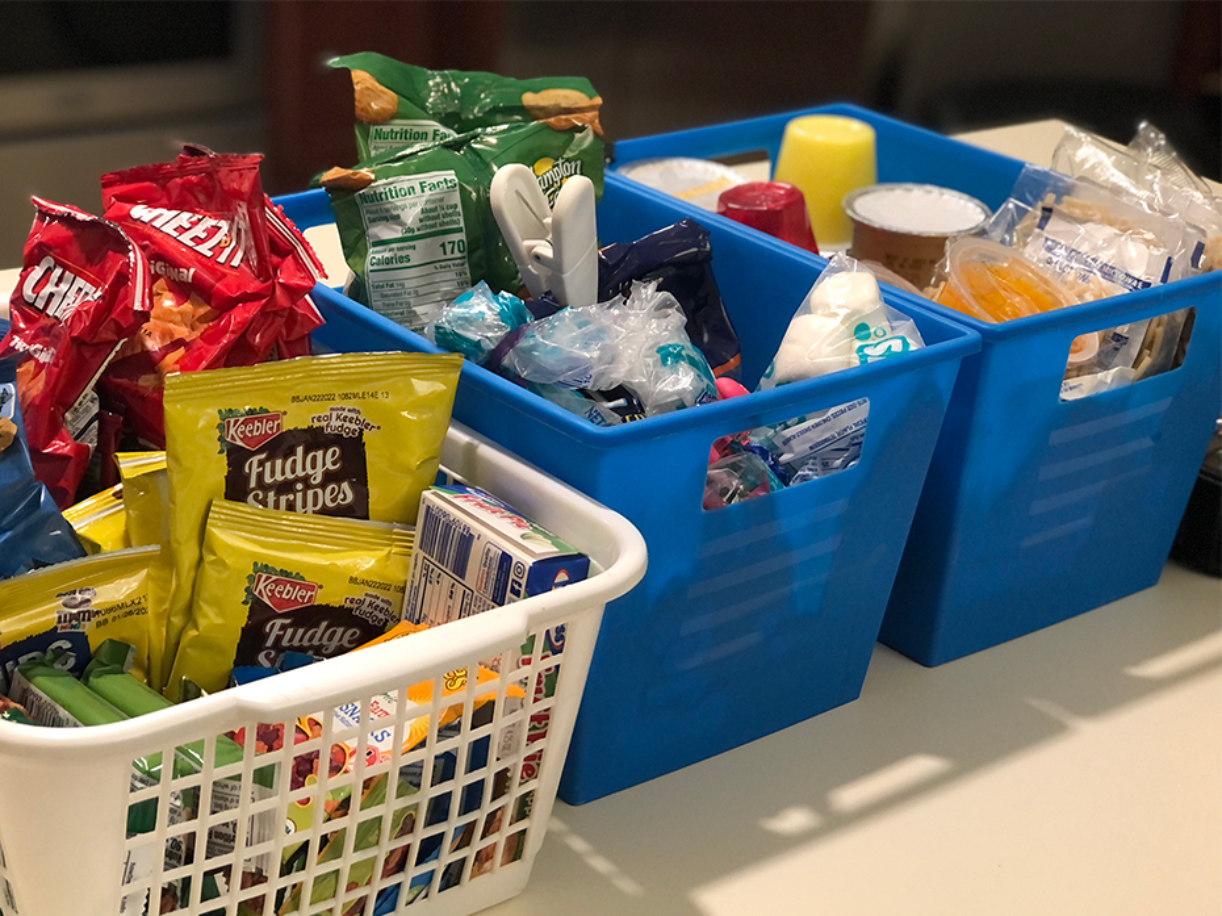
**How far would I have to move to get from the red cheez-it bag at (68, 334) to the yellow snack package at (302, 444) in a straight line (metres)?**
0.119 metres

**I'd like the distance from the camera to the yellow snack package at (302, 444). Use metres.**
0.959 metres

**From the blue plastic bin at (731, 567), how far is the spot at pixel (699, 849) (metres)?**
0.124 metres

**Which is nearer in depth, the spot at pixel (699, 849) or the spot at pixel (1199, 381)?**
the spot at pixel (699, 849)

